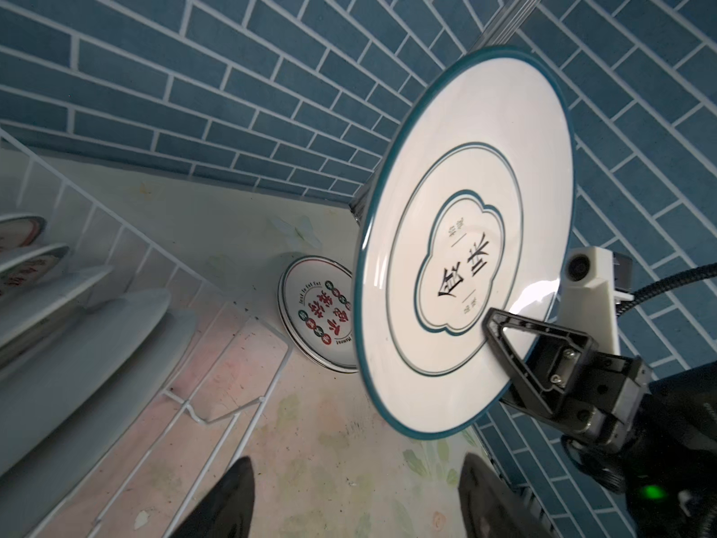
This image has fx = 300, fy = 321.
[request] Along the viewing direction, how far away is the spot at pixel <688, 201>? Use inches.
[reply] 18.4 inches.
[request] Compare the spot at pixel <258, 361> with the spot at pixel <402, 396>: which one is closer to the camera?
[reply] The spot at pixel <402, 396>.
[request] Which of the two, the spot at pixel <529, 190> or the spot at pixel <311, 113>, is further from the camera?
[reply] The spot at pixel <311, 113>.
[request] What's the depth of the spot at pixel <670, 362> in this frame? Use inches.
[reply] 18.8 inches.
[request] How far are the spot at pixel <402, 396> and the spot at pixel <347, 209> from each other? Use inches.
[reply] 26.1 inches.
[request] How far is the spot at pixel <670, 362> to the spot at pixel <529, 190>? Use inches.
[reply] 20.2 inches.
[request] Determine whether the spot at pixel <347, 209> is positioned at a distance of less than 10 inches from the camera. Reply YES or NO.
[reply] NO.
